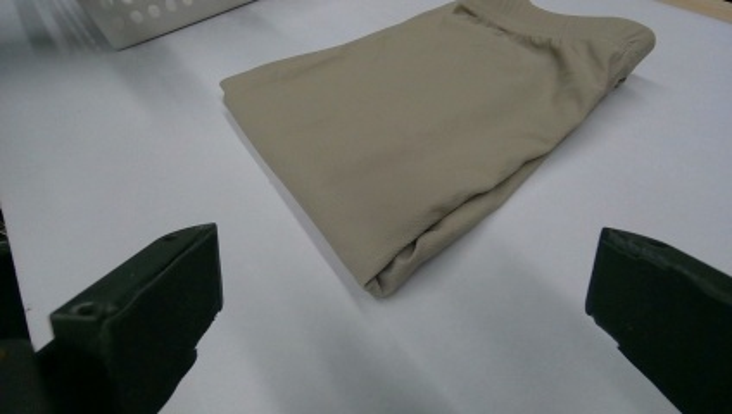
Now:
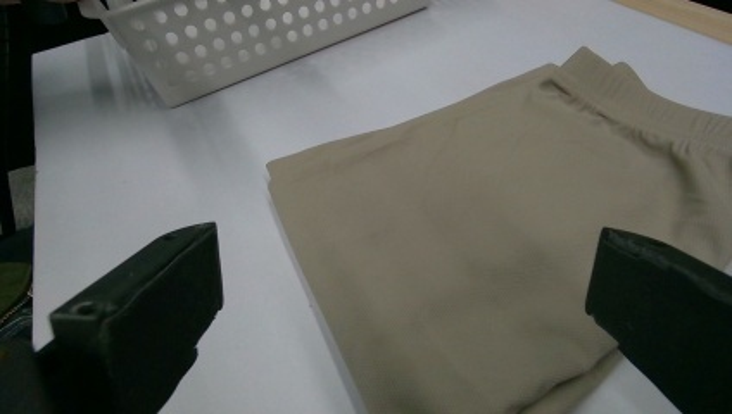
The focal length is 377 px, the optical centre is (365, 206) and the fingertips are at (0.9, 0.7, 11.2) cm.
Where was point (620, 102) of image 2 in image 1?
[514, 17]
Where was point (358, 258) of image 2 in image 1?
[308, 137]
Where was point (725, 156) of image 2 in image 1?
[586, 41]
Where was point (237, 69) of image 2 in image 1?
[181, 14]
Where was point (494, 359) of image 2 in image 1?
[422, 188]
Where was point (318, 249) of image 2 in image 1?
[273, 134]
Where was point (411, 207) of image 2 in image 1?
[350, 100]
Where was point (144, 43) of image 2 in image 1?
out of view
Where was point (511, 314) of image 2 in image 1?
[434, 160]
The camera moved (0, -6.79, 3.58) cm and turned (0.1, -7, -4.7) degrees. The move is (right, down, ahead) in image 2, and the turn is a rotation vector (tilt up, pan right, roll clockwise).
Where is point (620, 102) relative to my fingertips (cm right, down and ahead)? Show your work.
In image 1: (514, 17)
Lens distortion: small
Corrected for the turn = (514, 17) rotated by (-0.1, 7, 4.7) degrees = (586, 22)
Disparity in y = 22 - 102 = -80 px
Pixels from centre = 22 - 206 = -184 px
Depth = (focal length * move down - pixels from centre * move ahead) / disparity = (377 * (-6.79) - (-184) * 3.58) / (-80) = (-2559.83 - (-658.72)) / (-80) = -1901.11 / (-80) = 23.8 cm
Right of the camera ~ 16.3 cm
Down from the camera ~ -6.7 cm
From the fingertips = (right, down, depth) - fingertips = (16.3, -6.7, 23.8) - (0.9, 0.7, 11.2) = (15.4, -7.4, 12.6) cm
Is that point where the fingertips would close? no
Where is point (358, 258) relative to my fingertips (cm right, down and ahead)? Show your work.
In image 1: (308, 137)
Lens distortion: small
Corrected for the turn = (308, 137) rotated by (-0.1, 7, 4.7) degrees = (360, 136)
Disparity in y = 136 - 258 = -122 px
Pixels from centre = 136 - 206 = -70 px
Depth = (focal length * move down - pixels from centre * move ahead) / disparity = (377 * (-6.79) - (-70) * 3.58) / (-122) = (-2559.83 - (-250.6)) / (-122) = -2309.23 / (-122) = 18.9 cm
Right of the camera = (x - centre x) * depth / focal length = (358 - 365) * 18.9 / 377 = -0.4 cm
Down from the camera = (y - centre y) * depth / focal length = (258 - 206) * 18.9 / 377 = 2.6 cm
From the fingertips = (right, down, depth) - fingertips = (-0.4, 2.6, 18.9) - (0.9, 0.7, 11.2) = (-1.3, 1.9, 7.7) cm
Is that point where the fingertips would close? no
